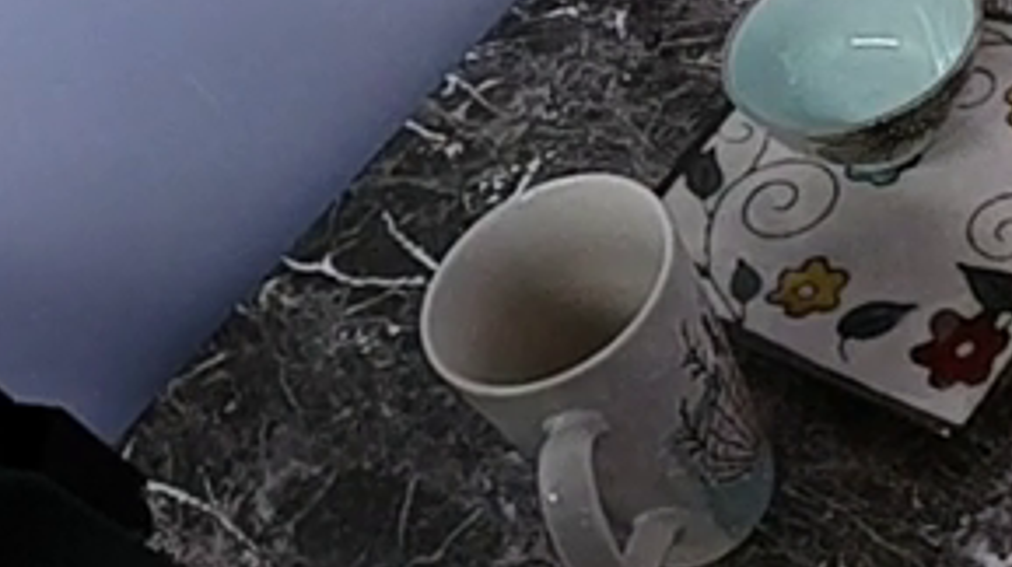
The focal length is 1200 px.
Q: Would you need to subtract from the small bowl @ <852, 61>'s x-coordinate to reach the centre's x?
A: yes
Q: Sweeping your eyes across from the right edge, would the flowered square plate @ <908, 281> be seen before or after the midpoint?
A: before
Q: If the small bowl @ <852, 61> gets towed away from the middle of the image, which side goes first, left or right?
A: right
